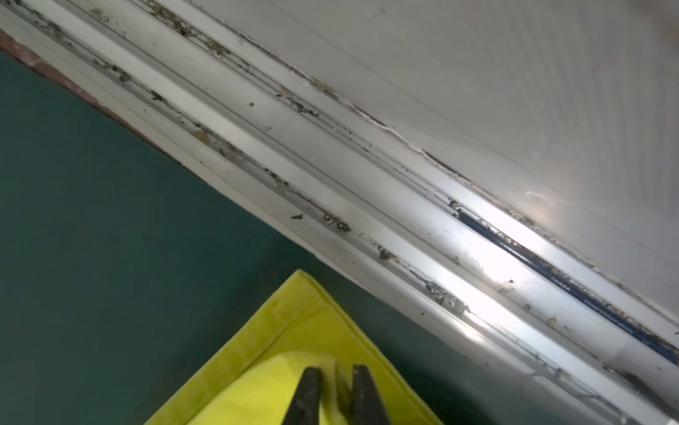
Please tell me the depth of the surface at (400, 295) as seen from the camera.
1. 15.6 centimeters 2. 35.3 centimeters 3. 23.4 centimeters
1
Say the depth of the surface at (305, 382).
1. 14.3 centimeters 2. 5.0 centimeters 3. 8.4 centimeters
3
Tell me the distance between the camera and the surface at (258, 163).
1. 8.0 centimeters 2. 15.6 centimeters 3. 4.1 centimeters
2
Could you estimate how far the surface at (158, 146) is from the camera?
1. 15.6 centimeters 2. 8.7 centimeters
1
